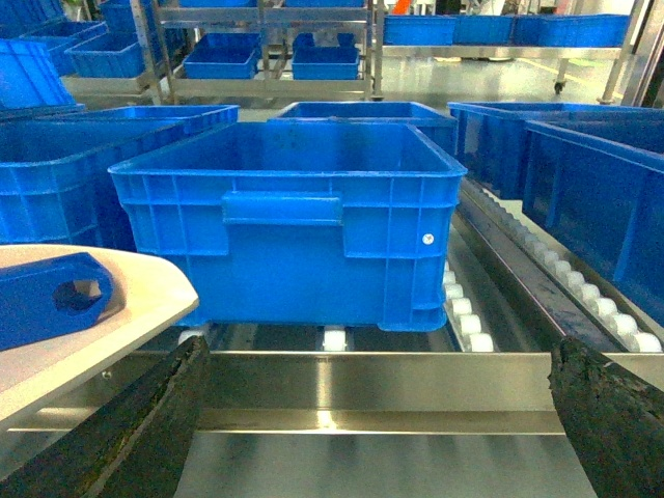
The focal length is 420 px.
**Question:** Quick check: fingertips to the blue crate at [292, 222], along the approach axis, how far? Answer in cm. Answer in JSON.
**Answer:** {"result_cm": 24.8}

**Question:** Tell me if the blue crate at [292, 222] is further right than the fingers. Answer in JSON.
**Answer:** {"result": false}

